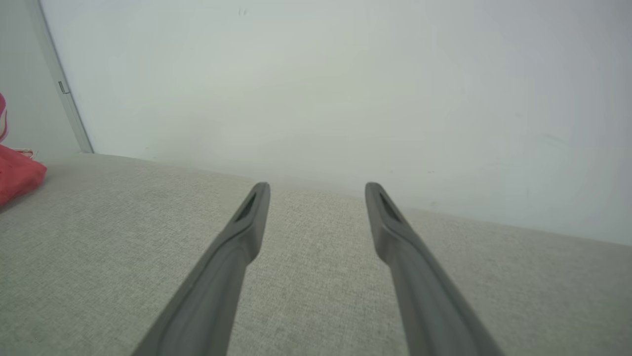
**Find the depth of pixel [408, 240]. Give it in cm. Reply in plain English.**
Pixel [408, 240] lies at roughly 7.6cm from the camera.

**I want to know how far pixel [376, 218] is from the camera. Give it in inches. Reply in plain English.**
Along the camera's viewing axis, pixel [376, 218] is 3.5in out.

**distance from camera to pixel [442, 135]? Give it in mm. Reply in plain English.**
In camera coordinates, pixel [442, 135] has a depth of 421mm.

